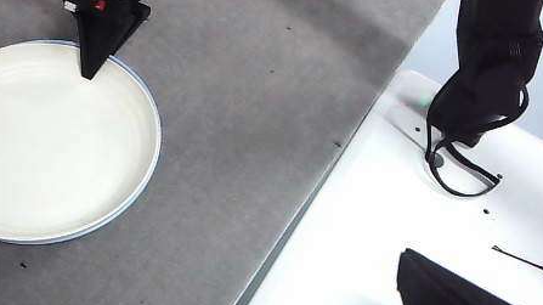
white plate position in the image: <29, 140>
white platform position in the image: <382, 243>
